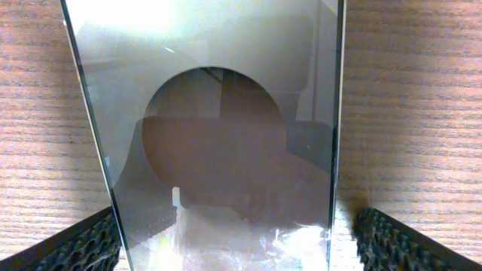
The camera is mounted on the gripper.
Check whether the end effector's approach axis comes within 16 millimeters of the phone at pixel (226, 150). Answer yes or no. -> No.
